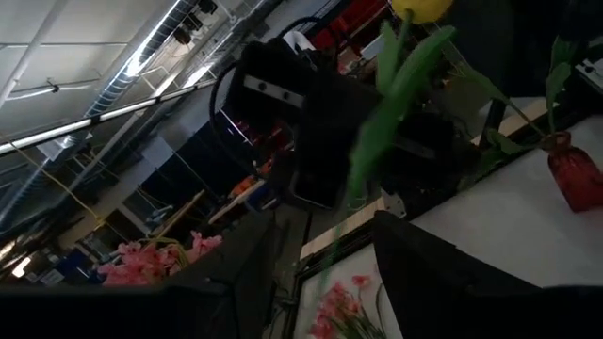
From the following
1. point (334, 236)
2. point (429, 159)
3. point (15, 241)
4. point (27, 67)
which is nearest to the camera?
point (429, 159)

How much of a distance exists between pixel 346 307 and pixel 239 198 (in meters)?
2.785

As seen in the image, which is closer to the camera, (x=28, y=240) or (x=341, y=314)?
(x=341, y=314)

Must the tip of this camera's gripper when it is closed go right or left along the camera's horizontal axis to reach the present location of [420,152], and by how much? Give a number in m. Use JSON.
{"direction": "right", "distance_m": 0.088}

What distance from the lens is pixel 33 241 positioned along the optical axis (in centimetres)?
431.2

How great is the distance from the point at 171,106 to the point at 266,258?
530.8cm

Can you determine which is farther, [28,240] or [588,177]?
[28,240]

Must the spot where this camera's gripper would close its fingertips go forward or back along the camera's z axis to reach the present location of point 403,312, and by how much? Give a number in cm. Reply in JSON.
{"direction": "back", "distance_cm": 2.4}

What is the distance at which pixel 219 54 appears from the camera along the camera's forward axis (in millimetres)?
4800

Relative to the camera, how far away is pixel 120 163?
4.767m

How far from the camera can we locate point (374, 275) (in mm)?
628

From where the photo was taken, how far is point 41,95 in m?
3.378

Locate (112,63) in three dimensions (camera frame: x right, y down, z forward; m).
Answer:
(-2.485, -1.417, 3.932)

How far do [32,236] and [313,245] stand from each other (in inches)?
205.32

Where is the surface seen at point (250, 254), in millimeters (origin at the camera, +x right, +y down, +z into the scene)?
(-12, 19, 70)

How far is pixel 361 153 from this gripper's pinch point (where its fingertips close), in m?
0.066

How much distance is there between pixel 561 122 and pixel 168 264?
0.716 metres

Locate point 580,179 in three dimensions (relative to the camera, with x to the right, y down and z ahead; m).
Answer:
(0.373, 0.009, 0.406)

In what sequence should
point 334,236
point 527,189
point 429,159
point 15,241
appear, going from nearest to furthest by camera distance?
point 429,159, point 527,189, point 334,236, point 15,241

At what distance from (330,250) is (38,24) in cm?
344.7

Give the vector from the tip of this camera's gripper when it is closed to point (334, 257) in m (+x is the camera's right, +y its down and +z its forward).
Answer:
(0.070, 0.199, 0.670)

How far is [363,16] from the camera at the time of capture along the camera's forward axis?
12.767ft

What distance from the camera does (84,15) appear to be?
3.059 metres

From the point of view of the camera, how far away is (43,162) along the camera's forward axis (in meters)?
4.162

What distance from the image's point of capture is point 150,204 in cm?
454.6

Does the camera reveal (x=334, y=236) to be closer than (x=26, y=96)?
Yes

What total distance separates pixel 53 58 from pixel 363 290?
402.6 centimetres
